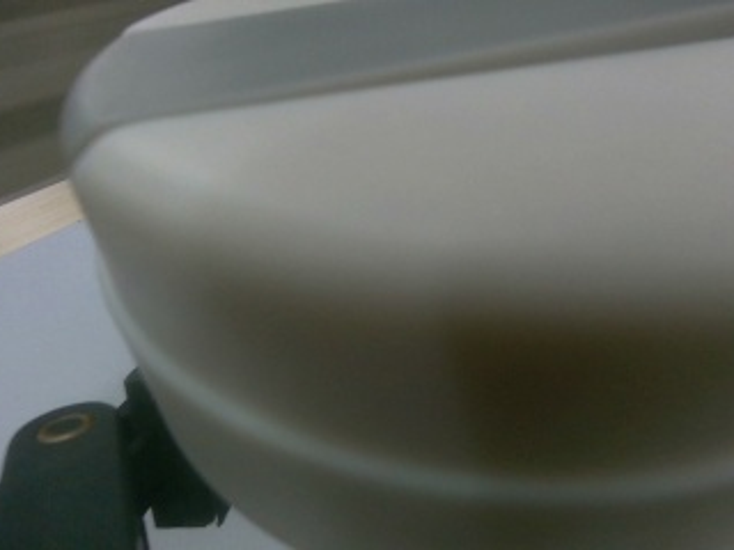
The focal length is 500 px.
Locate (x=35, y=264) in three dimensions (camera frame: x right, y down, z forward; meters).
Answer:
(-0.142, -0.004, 0.228)

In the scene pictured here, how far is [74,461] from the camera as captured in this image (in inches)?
2.60

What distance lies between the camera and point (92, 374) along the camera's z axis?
175 mm

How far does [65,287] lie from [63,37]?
124.3 cm

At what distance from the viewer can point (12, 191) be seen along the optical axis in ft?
3.993

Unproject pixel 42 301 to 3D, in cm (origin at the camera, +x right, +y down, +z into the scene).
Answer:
(-12.7, 1.0, 20.9)

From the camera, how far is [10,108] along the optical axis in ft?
3.804

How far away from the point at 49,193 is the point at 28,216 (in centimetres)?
2.6

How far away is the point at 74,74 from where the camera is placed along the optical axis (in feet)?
4.017

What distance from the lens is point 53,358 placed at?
18.3 cm

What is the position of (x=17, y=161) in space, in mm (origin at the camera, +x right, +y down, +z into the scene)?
(-786, -257, 1202)

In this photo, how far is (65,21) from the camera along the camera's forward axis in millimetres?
1177

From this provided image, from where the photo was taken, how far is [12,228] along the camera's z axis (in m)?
0.299

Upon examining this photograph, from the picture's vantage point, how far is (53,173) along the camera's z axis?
1264mm
